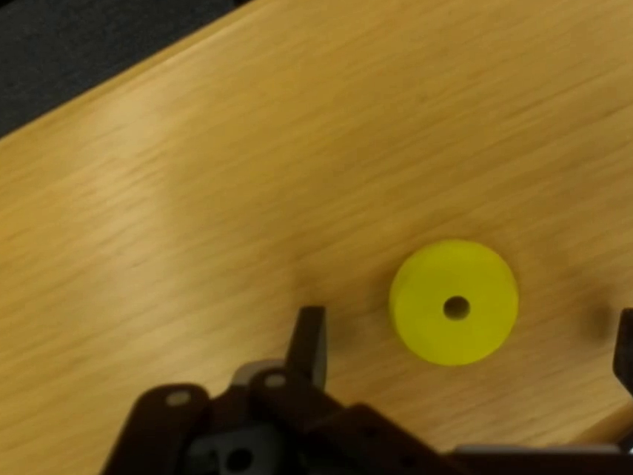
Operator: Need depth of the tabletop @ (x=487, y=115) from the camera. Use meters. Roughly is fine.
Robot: about 0.15m
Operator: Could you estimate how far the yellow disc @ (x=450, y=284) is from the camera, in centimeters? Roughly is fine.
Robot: about 14cm
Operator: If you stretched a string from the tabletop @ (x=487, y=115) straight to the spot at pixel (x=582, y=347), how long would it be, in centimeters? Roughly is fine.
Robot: about 8cm
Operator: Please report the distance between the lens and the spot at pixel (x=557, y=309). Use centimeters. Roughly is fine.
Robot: about 16cm
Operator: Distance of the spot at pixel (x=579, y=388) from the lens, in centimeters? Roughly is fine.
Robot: about 16cm
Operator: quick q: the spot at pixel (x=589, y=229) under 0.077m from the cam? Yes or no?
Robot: no
